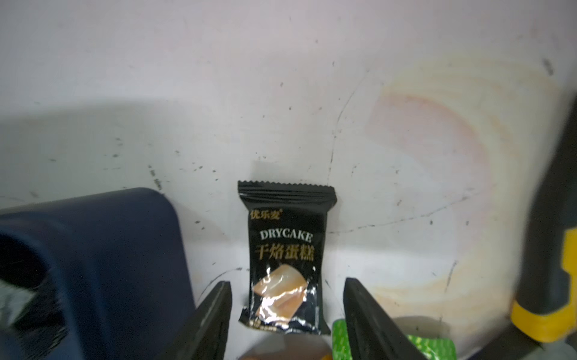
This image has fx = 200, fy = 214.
In terms of the image's left and right, which way does the black packet at [289, 209] go to reach the green packet at [435, 346]?
Right
Gripper should close in on the green packet at [435, 346]. Down or up in the image?
Down
If someone slid the green packet at [435, 346] over to the black packet at [289, 209], would it travel up or down in the frame?
Up
